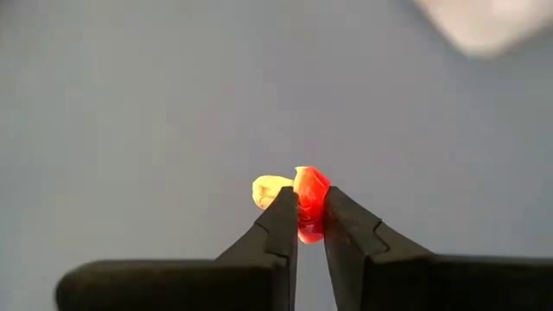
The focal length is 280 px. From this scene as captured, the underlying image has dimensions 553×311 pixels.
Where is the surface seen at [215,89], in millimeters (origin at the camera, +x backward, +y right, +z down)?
(-233, -51, -55)

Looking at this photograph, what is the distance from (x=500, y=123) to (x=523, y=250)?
0.251 feet

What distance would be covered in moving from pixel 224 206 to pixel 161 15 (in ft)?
0.667

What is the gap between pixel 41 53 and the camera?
30.2 centimetres

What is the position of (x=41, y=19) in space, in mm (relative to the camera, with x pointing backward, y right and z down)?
(-319, -270, -156)

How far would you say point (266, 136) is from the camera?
210 mm

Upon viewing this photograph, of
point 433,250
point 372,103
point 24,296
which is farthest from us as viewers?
point 24,296

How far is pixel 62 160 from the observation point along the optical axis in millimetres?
252

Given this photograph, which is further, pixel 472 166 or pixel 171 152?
pixel 171 152

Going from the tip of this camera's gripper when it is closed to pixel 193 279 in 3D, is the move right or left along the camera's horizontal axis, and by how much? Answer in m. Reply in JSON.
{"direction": "left", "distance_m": 0.021}

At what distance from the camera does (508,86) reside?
179 mm

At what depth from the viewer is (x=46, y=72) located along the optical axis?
0.955 feet

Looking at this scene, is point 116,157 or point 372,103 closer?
point 372,103

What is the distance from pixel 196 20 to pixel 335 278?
0.258 m

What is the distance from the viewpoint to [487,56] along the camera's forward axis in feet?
0.616

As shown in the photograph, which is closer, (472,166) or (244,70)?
(472,166)

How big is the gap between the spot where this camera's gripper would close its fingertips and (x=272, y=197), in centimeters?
1.7

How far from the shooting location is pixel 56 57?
0.294m

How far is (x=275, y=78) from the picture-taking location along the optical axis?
22.3 centimetres

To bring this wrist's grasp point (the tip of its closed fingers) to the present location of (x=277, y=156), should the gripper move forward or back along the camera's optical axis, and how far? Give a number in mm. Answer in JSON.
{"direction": "forward", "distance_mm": 94}

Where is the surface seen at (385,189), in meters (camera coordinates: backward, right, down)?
(-0.180, 0.070, 0.022)

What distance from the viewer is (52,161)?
254 millimetres

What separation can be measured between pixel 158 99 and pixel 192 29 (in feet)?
0.241

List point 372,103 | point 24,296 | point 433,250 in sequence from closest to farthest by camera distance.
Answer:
point 433,250 < point 372,103 < point 24,296

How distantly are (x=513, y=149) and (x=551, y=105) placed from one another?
0.119 feet

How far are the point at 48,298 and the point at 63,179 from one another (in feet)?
0.313

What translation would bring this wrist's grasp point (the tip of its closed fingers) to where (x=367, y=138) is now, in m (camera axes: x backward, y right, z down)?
(-0.083, 0.052, -0.030)
